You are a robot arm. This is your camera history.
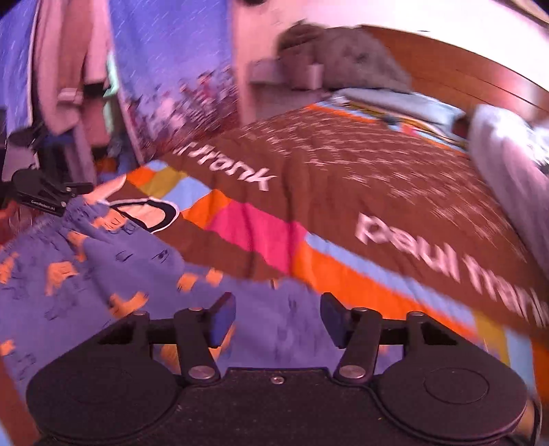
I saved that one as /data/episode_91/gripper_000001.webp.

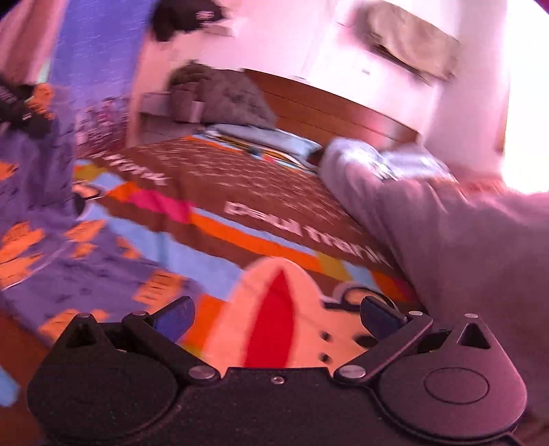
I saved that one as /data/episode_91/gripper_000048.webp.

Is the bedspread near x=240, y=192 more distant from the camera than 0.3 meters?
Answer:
yes
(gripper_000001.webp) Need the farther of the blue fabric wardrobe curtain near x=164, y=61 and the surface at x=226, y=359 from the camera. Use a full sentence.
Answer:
Of the blue fabric wardrobe curtain near x=164, y=61 and the surface at x=226, y=359, the more distant from the viewpoint is the blue fabric wardrobe curtain near x=164, y=61.
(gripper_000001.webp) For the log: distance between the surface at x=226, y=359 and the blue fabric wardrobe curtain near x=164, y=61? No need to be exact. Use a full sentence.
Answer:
The segment joining the surface at x=226, y=359 and the blue fabric wardrobe curtain near x=164, y=61 has a length of 1.02 meters.
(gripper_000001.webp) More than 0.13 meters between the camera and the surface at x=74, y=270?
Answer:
yes
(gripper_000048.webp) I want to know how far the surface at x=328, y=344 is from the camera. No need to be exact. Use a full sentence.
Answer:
The camera is separated from the surface at x=328, y=344 by 0.30 meters.
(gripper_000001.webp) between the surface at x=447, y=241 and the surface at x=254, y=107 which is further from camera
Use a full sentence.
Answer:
Depth comparison of the surface at x=447, y=241 and the surface at x=254, y=107: the farther is the surface at x=254, y=107.
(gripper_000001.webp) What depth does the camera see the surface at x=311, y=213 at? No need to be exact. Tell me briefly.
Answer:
The camera depth at the surface at x=311, y=213 is 0.40 meters.
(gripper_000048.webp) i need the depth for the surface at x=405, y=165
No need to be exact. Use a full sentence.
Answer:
The camera sees the surface at x=405, y=165 at a depth of 1.29 meters.
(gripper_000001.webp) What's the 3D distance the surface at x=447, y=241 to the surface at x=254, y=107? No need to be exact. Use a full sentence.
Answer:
The surface at x=447, y=241 and the surface at x=254, y=107 are 1.40 meters apart.
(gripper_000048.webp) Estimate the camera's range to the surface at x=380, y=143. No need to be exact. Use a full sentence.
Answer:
The surface at x=380, y=143 appears at a camera distance of 1.80 meters.
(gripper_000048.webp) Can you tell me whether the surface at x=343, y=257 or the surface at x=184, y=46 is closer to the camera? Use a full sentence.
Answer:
From the camera's viewpoint, the closer of the surface at x=343, y=257 and the surface at x=184, y=46 is the surface at x=343, y=257.
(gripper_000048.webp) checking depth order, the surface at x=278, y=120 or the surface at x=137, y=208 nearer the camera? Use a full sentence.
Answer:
The surface at x=278, y=120 and the surface at x=137, y=208 differ in depth, and the closer of them is the surface at x=137, y=208.
